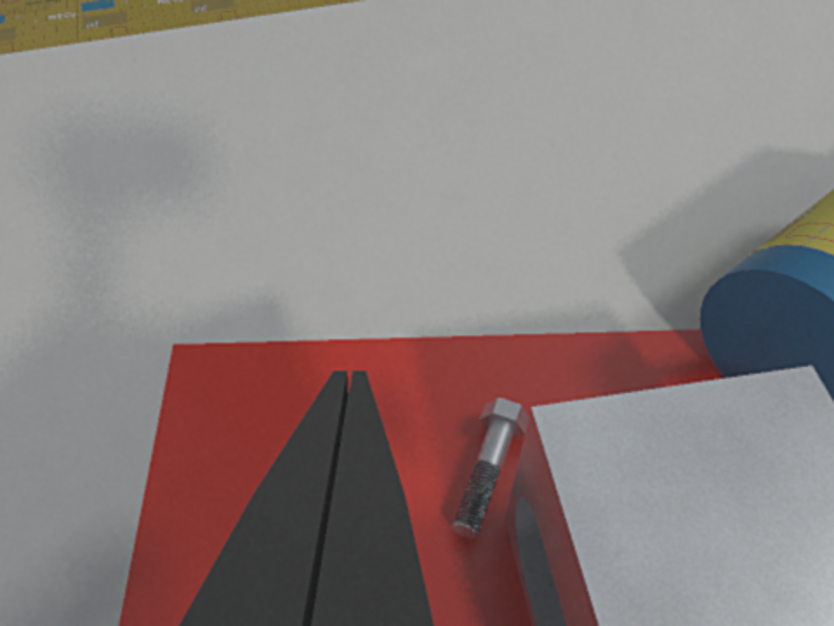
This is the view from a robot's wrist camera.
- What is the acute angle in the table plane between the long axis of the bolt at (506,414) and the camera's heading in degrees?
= 20
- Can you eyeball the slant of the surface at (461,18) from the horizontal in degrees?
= 0
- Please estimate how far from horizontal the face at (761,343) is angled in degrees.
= 90
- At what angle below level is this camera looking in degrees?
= 52
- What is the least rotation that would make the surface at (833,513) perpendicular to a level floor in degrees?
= 90
